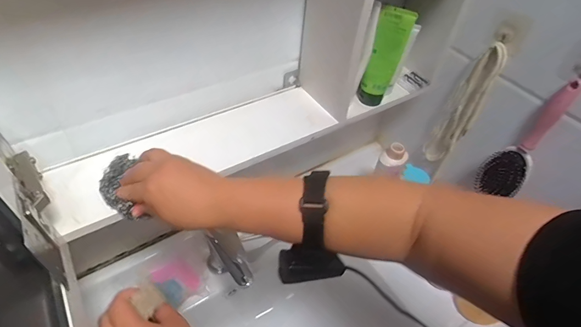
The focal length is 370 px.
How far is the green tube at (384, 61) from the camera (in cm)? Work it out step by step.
Edge pixels: (401, 7), (368, 105)
True span ≈ 15.1 cm
Span in pixels = √((401 - 368)² + (105 - 7)²) = 103 px
Depth = focal length × true span / span in pixels = 370 × 15.1 / 103 = 54.2 cm
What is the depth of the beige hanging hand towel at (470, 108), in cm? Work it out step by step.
Edge pixels: (502, 42), (431, 161)
True span ≈ 25.3 cm
Span in pixels = √((502 - 431)² + (161 - 42)²) = 139 px
Depth = focal length × true span / span in pixels = 370 × 25.3 / 139 = 67.3 cm
